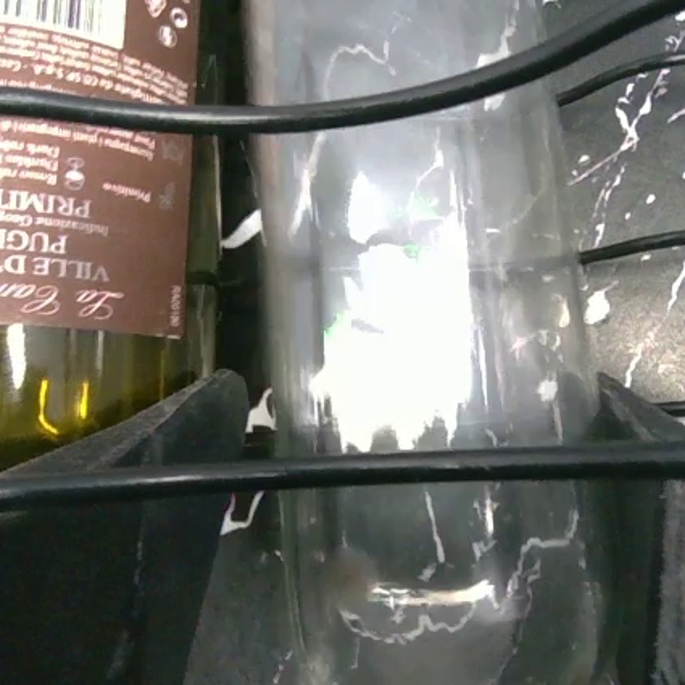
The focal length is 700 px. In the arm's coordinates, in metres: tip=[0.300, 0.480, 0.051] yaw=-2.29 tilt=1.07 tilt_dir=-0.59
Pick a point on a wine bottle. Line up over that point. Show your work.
Wine bottle: pixel (2, 153)
Where the gripper would land: (405, 387)
Error right in the image ≈ -0.058 m
Error up in the image ≈ 0.038 m
Image right, in the arm's axes = (cos(yaw), sin(yaw)) = (cos(-2.29), sin(-2.29)) = (-0.659, -0.752)
Image up, in the arm's axes = (-sin(yaw), cos(yaw)) = (0.752, -0.659)
Move = error right × image right + error up × image up = -0.058 × (-0.659, -0.752) + 0.038 × (0.752, -0.659) = (0.067, 0.019) m
Target = tip + move = (0.300, 0.480) + (0.067, 0.019) = (0.367, 0.499) m
Length of the move = √(0.067² + 0.019²) = 0.070 m
Lined up to begin with (within 0.02 m)? 0.070 ≥ 0.02, so no
